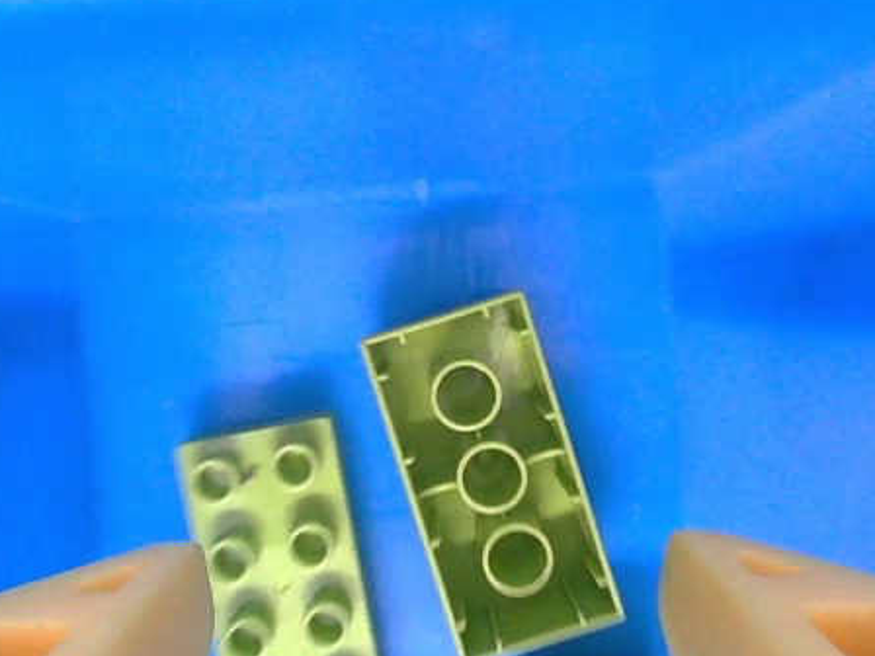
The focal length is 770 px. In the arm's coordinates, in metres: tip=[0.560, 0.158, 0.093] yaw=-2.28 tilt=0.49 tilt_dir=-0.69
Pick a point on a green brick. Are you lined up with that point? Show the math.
Green brick: at (465, 391)
Where the gripper would land: (436, 486)
Offset right in the image: about 0.006 m
Offset up in the image: about 0.018 m
Image right, in the arm's axes = (cos(yaw), sin(yaw)) = (cos(-2.28), sin(-2.28)) = (-0.651, -0.759)
Image up, in the arm's axes = (-sin(yaw), cos(yaw)) = (0.759, -0.651)
Move = offset right * image right + offset up * image up = 0.006 * (-0.651, -0.759) + 0.018 * (0.759, -0.651) = (0.010, -0.016) m
New position = tip + move = (0.560, 0.158) + (0.010, -0.016) = (0.570, 0.142) m
Distance to move = sqrt(0.010^2 + (-0.016)^2) = 0.019 m
Lined up (within 0.02 m)? 0.019 < 0.02, so yes
